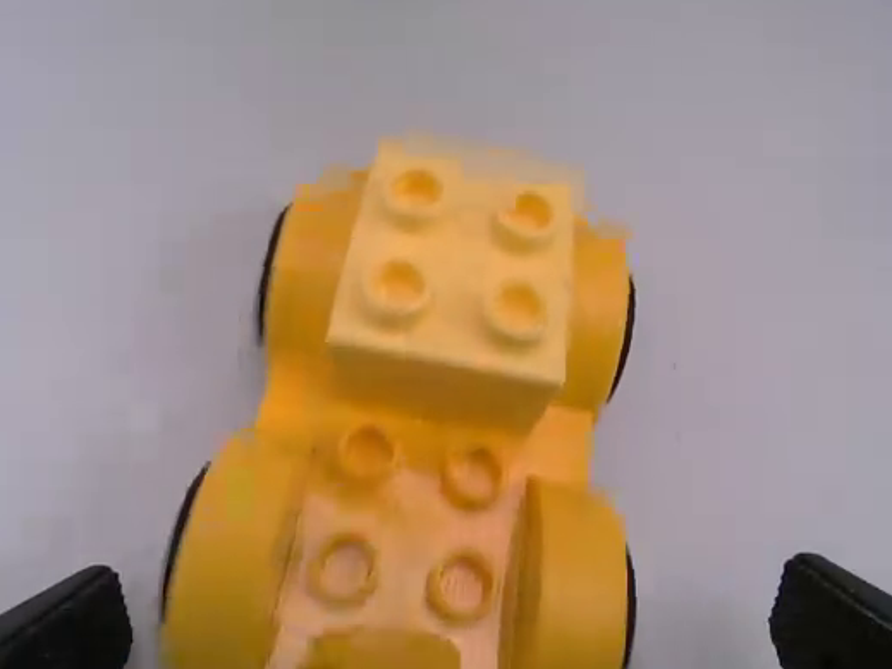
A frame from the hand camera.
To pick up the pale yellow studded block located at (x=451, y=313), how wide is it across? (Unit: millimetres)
32 millimetres.
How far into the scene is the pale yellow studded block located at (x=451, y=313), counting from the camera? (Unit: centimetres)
9.1 centimetres.
